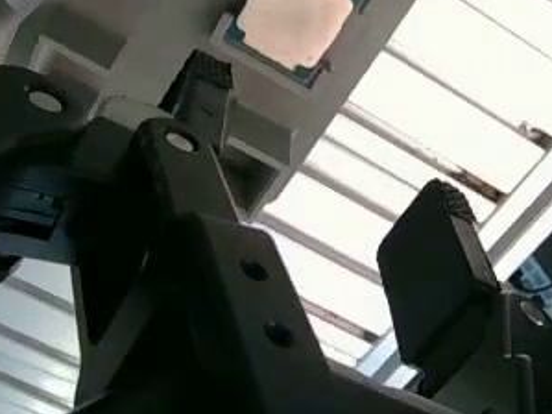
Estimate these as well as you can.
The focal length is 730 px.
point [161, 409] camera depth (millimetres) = 76
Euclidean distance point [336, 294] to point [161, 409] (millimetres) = 368
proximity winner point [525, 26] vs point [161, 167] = point [161, 167]
